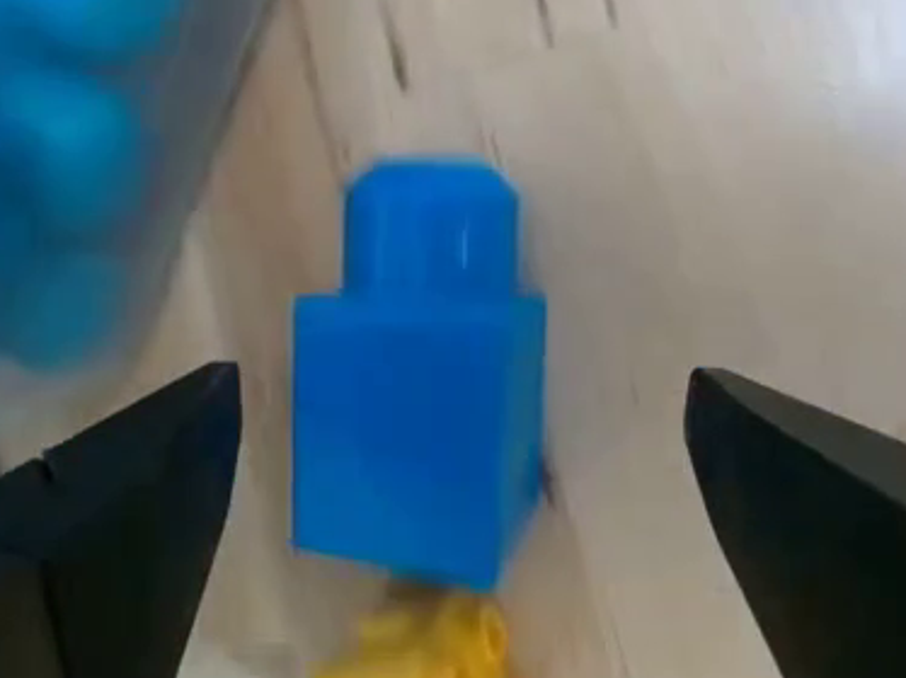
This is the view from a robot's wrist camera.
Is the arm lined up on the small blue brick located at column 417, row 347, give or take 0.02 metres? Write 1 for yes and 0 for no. 1
